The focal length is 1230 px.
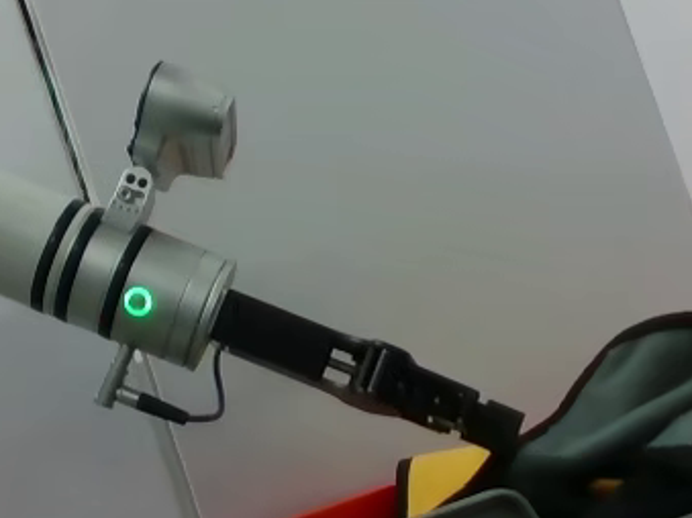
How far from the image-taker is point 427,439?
0.78 meters

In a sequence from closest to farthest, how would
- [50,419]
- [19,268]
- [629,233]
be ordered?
[19,268], [50,419], [629,233]

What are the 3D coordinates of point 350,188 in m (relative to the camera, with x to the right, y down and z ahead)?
(0.003, -0.045, 0.788)

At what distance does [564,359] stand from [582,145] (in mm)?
146

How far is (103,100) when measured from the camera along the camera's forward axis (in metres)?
0.75

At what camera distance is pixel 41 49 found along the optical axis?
74.7 cm

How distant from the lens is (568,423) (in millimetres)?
600

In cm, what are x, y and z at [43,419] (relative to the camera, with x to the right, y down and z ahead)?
(-17.4, 9.3, 70.8)

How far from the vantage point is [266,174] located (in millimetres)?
773

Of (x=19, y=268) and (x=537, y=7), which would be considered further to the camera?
(x=537, y=7)

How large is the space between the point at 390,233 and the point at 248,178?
99 mm

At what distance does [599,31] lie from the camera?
2.812 ft

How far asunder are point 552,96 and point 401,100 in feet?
0.35

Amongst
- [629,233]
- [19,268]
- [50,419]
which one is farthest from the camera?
[629,233]

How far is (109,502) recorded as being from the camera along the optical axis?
2.334 ft

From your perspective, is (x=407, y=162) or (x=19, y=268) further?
(x=407, y=162)

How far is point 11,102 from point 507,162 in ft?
1.05

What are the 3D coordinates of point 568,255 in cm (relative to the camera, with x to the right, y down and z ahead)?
(14.8, -0.2, 82.8)

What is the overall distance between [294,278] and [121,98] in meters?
0.15

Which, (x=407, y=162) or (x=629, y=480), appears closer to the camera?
(x=629, y=480)

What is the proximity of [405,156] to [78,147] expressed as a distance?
0.685 feet

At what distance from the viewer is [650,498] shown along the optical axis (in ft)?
1.79

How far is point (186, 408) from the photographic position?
73.3 cm
